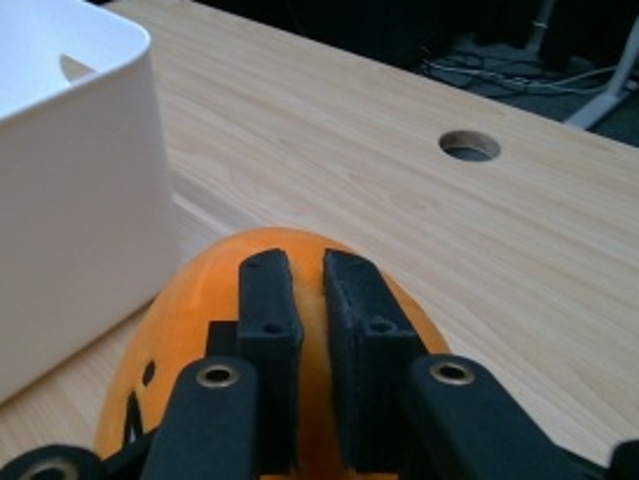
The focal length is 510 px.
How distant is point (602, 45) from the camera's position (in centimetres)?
197.4

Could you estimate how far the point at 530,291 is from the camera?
329mm

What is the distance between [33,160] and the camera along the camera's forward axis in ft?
0.62

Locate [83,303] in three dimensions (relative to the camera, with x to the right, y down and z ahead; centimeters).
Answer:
(-12.2, 3.3, 25.0)

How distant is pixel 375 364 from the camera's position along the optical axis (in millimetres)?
76

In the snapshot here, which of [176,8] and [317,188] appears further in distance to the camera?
[176,8]

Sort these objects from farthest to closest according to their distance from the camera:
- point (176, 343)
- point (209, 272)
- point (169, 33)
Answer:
point (169, 33) → point (209, 272) → point (176, 343)

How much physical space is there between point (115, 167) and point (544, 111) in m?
1.84

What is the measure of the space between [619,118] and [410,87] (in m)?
1.56

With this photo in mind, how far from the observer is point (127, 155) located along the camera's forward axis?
0.743ft

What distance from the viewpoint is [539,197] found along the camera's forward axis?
399 mm

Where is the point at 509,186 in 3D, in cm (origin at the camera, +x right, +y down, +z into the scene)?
(14.2, -4.1, 40.8)

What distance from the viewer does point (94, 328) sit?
0.27 m

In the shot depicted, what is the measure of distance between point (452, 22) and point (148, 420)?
87.73 inches

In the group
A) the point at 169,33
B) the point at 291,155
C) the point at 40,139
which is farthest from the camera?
the point at 169,33

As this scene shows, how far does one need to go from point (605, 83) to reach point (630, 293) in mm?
1923

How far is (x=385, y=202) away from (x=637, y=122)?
171.2 centimetres

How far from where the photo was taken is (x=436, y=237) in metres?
0.36

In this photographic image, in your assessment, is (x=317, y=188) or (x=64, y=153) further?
(x=317, y=188)

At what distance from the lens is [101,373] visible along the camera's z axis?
0.27 metres

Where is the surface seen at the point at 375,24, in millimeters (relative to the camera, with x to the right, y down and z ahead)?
(176, -700, 1705)

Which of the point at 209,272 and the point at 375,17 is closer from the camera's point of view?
the point at 209,272

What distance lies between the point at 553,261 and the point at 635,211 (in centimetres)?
9.1
